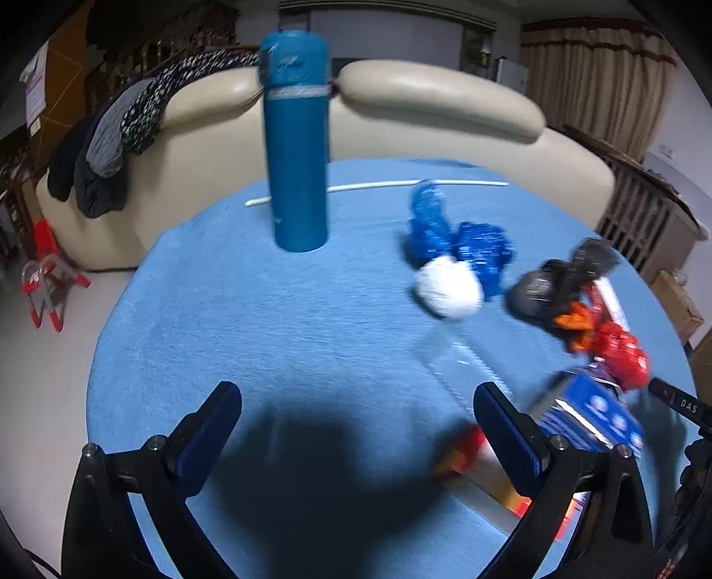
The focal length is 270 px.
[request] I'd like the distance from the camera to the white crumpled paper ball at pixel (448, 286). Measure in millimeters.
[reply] 209 mm.
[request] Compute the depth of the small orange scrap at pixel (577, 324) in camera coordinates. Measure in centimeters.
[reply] 19.5 cm, roughly.
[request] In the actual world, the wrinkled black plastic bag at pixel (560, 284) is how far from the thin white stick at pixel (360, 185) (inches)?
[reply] I'd say 13.6 in.
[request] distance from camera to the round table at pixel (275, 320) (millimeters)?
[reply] 224 mm or so.
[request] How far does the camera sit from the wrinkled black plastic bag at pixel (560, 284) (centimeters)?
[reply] 19.6 cm from the camera.
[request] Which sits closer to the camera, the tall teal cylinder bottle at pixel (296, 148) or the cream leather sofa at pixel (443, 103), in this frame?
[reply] The tall teal cylinder bottle is nearer the lens.
